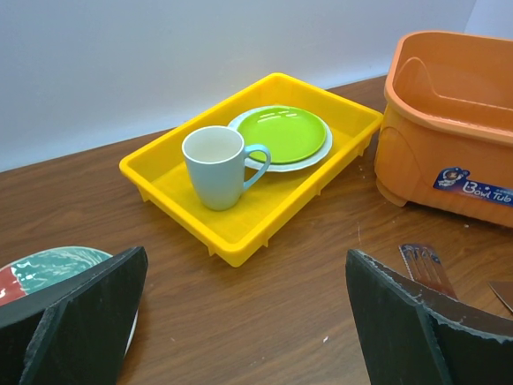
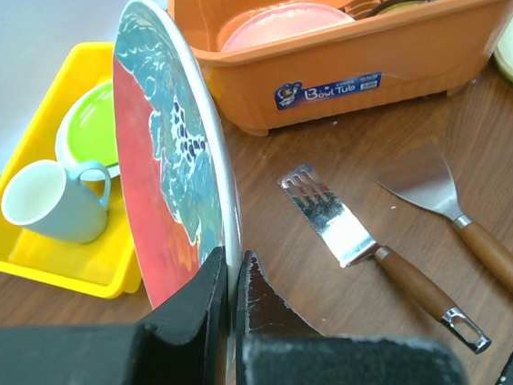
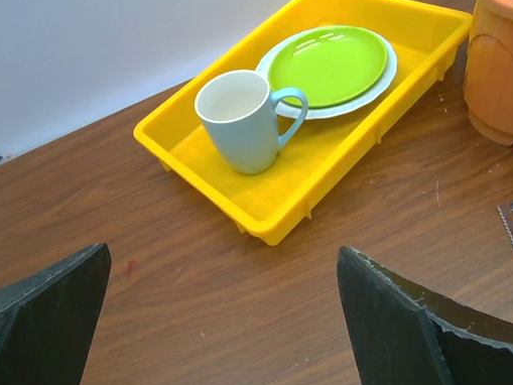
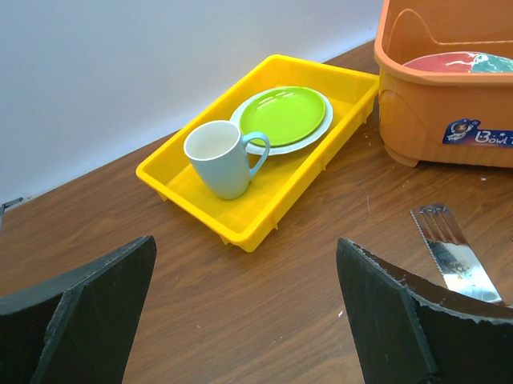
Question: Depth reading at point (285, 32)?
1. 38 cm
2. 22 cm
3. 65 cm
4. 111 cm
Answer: 3

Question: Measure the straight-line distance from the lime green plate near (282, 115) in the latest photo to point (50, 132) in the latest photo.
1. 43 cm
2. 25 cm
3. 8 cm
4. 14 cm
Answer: 1

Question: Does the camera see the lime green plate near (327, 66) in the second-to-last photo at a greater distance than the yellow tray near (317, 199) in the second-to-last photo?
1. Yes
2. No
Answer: 1

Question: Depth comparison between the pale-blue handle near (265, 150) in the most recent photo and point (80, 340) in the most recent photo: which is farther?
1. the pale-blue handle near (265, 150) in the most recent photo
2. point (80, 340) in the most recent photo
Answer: 1

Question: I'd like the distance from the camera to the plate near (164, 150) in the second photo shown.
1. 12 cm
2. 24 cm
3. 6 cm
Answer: 2

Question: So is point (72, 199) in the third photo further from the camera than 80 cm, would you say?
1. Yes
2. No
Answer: 2

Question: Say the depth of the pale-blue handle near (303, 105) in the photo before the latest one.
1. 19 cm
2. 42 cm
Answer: 2

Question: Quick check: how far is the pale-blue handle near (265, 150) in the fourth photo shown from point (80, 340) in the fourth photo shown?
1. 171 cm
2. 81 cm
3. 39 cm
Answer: 3

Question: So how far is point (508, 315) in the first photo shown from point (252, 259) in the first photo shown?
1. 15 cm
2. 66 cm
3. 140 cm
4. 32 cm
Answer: 4

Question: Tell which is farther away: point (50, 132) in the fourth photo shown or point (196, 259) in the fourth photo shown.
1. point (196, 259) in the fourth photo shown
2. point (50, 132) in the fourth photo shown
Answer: 2

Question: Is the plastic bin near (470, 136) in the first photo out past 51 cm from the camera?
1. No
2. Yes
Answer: 1

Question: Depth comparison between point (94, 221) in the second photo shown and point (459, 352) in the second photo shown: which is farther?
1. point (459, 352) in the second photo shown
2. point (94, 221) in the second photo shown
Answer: 2

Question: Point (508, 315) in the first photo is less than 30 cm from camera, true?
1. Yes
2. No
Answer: 2

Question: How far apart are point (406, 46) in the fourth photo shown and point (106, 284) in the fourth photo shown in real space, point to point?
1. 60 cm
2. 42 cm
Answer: 1

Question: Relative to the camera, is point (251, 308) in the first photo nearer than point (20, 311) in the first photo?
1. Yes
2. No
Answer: 2

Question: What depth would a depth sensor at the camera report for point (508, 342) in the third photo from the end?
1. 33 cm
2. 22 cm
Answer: 1

